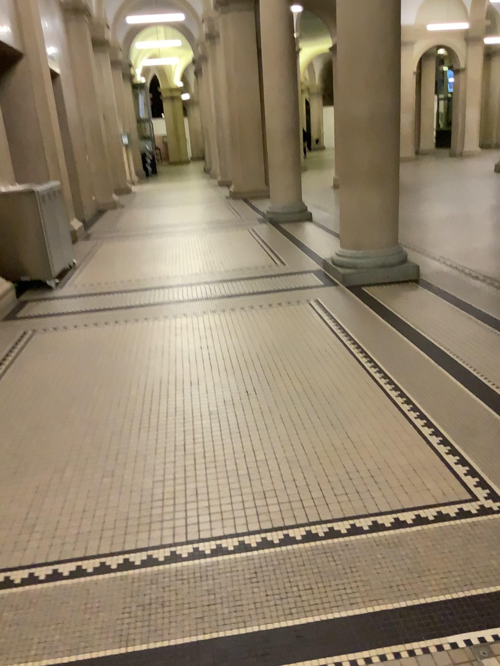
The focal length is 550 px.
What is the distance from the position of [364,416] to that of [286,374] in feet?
2.15

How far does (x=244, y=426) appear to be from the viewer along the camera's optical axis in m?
2.69

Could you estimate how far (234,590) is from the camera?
5.64 ft

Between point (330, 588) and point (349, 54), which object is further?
point (349, 54)

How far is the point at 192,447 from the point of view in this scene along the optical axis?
8.34 ft

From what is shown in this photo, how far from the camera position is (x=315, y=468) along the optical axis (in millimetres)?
2312

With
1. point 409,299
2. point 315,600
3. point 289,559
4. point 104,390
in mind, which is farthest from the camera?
point 409,299

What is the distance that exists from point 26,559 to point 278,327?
2454 millimetres

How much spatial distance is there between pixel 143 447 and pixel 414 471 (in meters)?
1.21

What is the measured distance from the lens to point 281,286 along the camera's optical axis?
4965mm

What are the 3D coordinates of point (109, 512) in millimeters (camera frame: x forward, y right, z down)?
(2129, -538, 722)

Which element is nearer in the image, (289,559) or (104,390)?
(289,559)

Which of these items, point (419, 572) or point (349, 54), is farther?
point (349, 54)

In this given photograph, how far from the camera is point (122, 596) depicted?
173 centimetres

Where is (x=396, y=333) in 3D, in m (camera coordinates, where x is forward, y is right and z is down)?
(3.70, 0.99, 0.05)

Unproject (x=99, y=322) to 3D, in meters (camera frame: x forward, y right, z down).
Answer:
(4.51, -1.23, -0.03)

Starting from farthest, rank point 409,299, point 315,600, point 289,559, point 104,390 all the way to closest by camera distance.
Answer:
point 409,299
point 104,390
point 289,559
point 315,600

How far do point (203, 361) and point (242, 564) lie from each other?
1.80 metres

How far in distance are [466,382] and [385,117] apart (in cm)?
271

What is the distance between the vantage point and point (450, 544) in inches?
72.4

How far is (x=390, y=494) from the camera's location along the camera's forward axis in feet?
6.90

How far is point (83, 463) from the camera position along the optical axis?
2488mm

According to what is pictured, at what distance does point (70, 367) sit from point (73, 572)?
6.41ft
